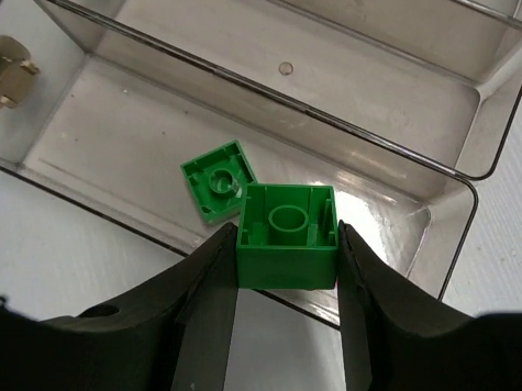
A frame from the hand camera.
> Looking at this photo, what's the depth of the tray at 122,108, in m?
Approx. 0.247 m.
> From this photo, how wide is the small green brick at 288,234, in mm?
Approx. 31 mm.
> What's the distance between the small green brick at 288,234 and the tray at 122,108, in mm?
Approx. 162 mm.
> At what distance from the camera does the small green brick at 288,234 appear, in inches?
Approx. 5.3 in.
